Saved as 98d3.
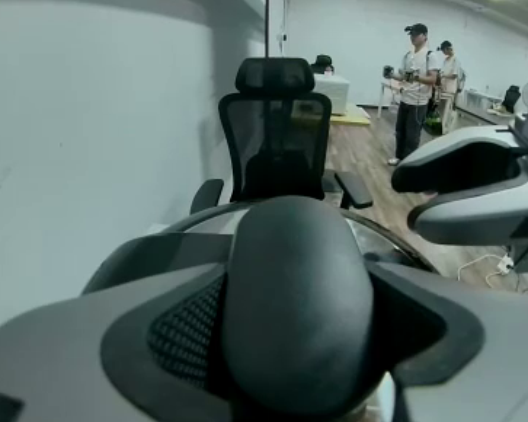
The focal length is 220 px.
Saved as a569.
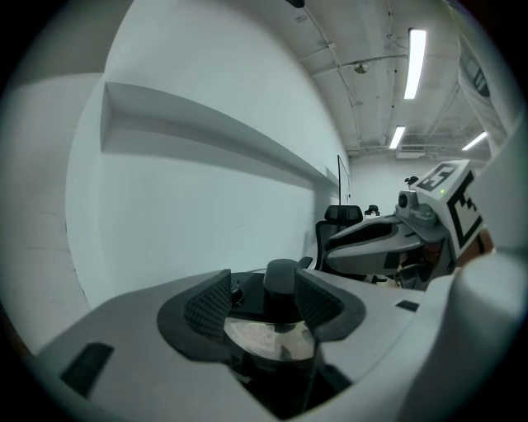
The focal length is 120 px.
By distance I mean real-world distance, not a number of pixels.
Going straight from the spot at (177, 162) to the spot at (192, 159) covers 6.2cm.
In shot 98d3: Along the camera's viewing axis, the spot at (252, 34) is 164.8cm out.
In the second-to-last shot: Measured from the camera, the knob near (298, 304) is 9.1cm away.
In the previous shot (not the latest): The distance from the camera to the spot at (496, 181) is 11.2cm.
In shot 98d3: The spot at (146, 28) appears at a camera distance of 49.4cm.
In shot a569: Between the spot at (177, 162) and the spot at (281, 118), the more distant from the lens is the spot at (281, 118).
